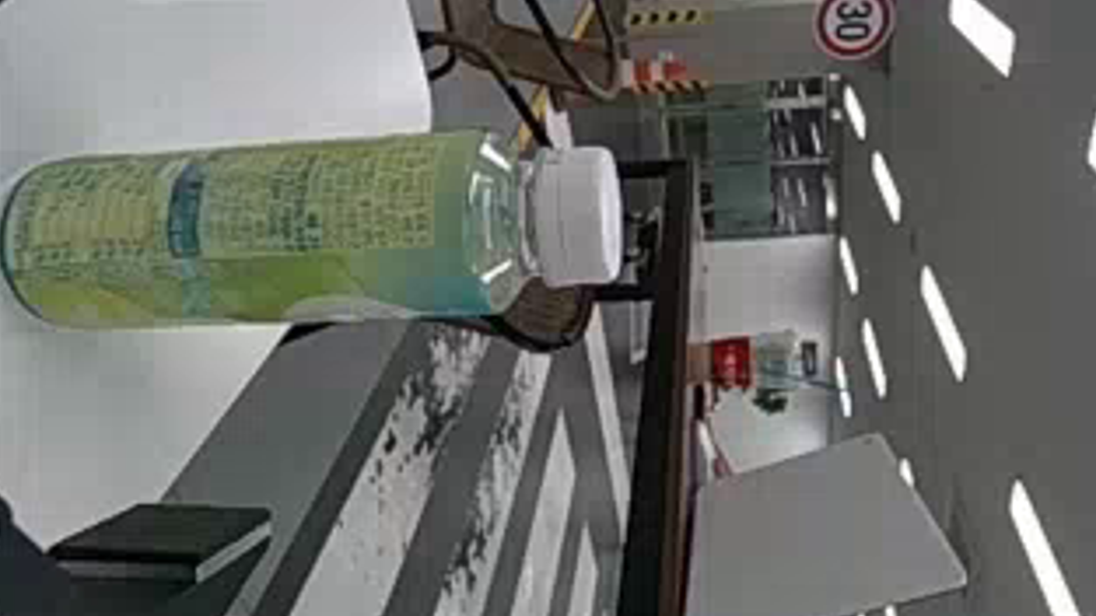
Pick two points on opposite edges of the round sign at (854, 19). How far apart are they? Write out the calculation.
True span ≈ 46.3 cm
Edge pixels: (817, 19), (894, 19)
Span in the image = 894 − 817 = 77 px
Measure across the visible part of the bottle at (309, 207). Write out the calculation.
True span ≈ 5.0 cm
Edge pixels: (306, 146), (315, 321)
Span in the image = √((315 − 306)² + (321 − 146)²) = 175 px
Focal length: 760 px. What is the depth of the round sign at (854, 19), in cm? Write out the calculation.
Depth = focal length × true span ÷ span in the image = 760 × 46.3 ÷ 77 = 457.0 cm
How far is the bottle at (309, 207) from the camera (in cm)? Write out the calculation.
Depth = focal length × true span ÷ span in the image = 760 × 5.0 ÷ 175 = 21.7 cm
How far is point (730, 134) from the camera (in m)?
10.73
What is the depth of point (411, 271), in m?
0.20
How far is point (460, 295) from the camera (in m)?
0.21
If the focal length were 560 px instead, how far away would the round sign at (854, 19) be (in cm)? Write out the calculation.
Depth = focal length × true span ÷ span in the image = 560 × 46.3 ÷ 77 = 336.7 cm
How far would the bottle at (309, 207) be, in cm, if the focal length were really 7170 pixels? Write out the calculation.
Depth = focal length × true span ÷ span in the image = 7170 × 5.0 ÷ 175 = 204.9 cm
